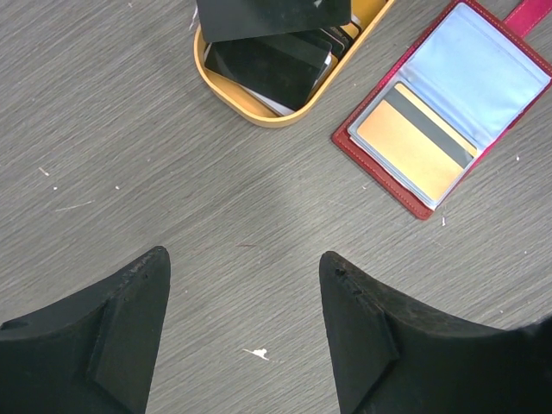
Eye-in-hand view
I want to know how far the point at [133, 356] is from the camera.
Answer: around 9.8 cm
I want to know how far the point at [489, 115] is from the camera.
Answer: around 30.6 cm
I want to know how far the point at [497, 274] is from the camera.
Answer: around 32.2 cm
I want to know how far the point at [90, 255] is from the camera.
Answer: around 31.4 cm
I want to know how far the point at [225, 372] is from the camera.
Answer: around 32.1 cm
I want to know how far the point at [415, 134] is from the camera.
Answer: around 30.5 cm
